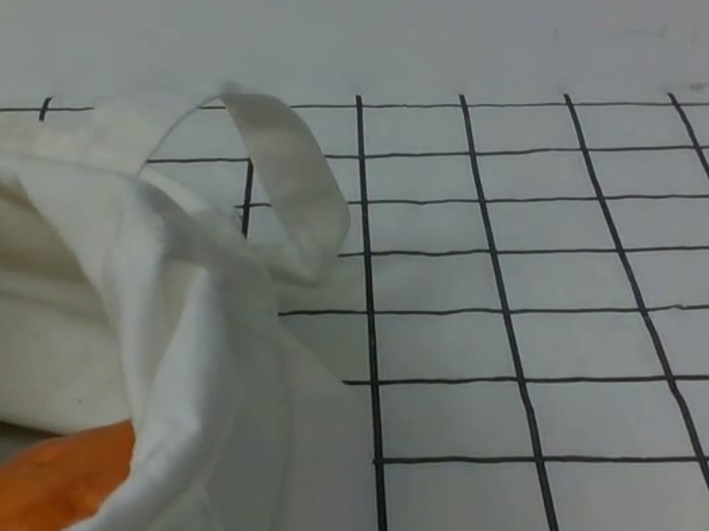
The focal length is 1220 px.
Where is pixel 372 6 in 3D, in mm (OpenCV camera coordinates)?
(8, -116, 557)

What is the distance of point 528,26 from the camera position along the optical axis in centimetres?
56.4

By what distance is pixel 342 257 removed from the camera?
1.534 feet

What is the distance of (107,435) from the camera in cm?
29.6

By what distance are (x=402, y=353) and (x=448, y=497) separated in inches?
2.79

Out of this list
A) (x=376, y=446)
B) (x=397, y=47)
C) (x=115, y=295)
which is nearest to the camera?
(x=115, y=295)

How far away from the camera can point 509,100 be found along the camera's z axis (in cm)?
58.4

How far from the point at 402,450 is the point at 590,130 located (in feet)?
0.768

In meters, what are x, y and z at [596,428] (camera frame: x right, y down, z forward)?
(0.075, 0.051, 0.381)

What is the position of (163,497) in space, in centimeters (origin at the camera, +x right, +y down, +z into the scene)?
(-3.8, 4.7, 24.2)

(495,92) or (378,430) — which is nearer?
(378,430)

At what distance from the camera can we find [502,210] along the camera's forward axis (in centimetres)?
49.6

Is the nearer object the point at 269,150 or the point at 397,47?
the point at 269,150

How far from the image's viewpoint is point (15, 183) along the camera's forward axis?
0.333 metres

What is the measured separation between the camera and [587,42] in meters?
0.569

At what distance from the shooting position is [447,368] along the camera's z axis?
0.409 m

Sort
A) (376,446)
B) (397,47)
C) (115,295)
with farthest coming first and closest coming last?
(397,47) > (376,446) > (115,295)

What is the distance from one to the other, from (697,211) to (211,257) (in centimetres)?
25.5

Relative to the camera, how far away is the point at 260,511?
27.1 centimetres

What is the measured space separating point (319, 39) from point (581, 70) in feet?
0.400

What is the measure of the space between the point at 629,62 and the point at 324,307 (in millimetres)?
222

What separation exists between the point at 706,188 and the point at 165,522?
0.332 meters

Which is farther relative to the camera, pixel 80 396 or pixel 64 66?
pixel 64 66
